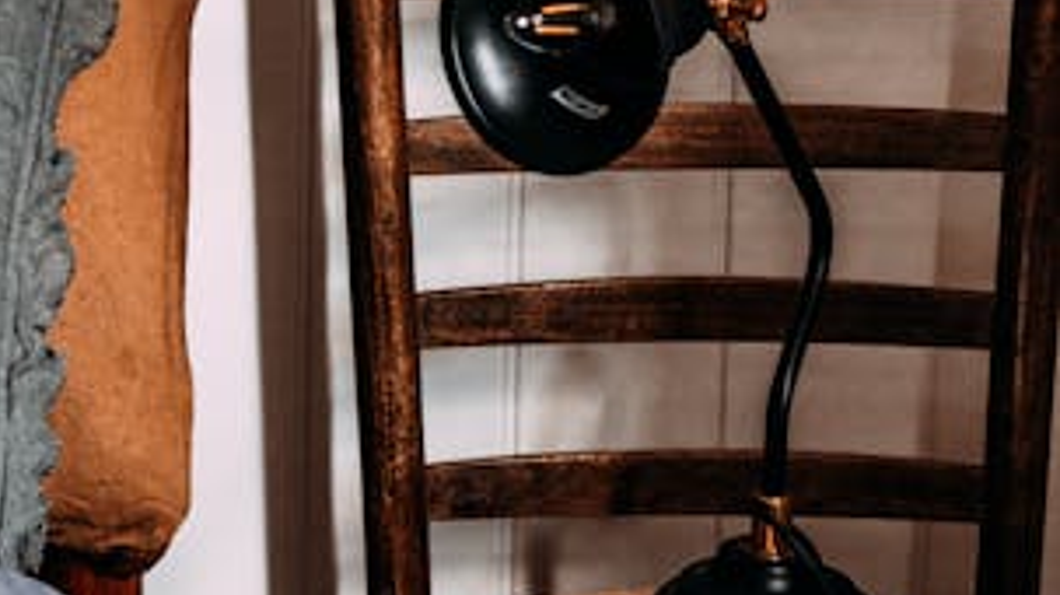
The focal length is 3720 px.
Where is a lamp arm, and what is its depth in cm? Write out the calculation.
Pixel: (813, 250)
Endpoints: (736, 22), (785, 495)
Size in pixels = √((785 - 736)² + (495 - 22)²) = 476 px
Real size ≈ 25.2 cm
Depth = focal length × real size / size in pixels = 3720 × 25.2 / 476 = 196.9 cm
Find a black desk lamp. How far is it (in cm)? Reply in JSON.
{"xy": [582, 110], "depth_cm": 194.4}
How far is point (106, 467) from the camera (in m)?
2.063
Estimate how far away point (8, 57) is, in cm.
198.4
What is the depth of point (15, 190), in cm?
196.9
